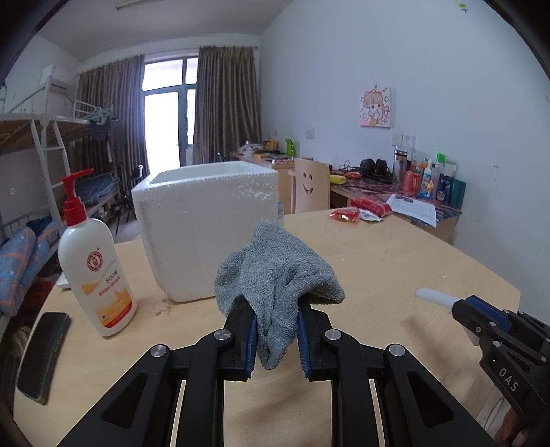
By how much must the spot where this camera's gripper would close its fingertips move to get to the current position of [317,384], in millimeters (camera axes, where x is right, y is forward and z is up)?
(39, 36, -105)

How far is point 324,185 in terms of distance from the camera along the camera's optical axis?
3.134 feet

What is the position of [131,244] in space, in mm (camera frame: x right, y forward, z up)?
(-338, 412, -12)

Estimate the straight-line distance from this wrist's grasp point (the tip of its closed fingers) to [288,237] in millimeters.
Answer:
39

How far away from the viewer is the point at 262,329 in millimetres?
94

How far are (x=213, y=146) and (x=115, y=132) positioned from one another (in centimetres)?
167.2

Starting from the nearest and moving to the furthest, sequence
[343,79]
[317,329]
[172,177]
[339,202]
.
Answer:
[317,329] → [172,177] → [339,202] → [343,79]

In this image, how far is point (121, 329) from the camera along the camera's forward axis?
0.20 meters

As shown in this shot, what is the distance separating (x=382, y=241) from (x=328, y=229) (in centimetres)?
13.2

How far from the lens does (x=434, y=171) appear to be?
84.6cm

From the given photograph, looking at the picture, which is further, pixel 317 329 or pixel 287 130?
pixel 287 130

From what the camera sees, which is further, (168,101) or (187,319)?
(168,101)

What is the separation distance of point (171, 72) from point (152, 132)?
115.2cm

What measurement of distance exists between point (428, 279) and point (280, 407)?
329 mm

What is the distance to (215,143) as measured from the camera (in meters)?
3.11

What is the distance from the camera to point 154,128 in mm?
2756

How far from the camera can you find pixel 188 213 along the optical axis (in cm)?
21.7

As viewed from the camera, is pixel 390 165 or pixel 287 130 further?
pixel 287 130

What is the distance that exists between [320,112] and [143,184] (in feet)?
6.62

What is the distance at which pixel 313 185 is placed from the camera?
1043mm

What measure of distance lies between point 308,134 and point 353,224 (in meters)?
1.85

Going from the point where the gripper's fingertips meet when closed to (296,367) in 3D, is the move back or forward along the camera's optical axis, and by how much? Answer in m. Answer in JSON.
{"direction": "forward", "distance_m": 0.056}

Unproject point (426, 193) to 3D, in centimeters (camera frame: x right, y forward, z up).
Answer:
(77.7, 87.9, 23.7)

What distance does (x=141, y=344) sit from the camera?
7.54 inches

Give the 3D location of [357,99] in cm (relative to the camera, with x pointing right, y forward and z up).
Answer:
(61.9, 127.6, 107.4)

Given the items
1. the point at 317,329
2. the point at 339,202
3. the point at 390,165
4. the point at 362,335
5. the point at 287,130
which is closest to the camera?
the point at 317,329

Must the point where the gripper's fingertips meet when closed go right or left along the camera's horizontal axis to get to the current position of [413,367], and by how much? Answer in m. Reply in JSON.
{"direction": "right", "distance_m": 0.049}
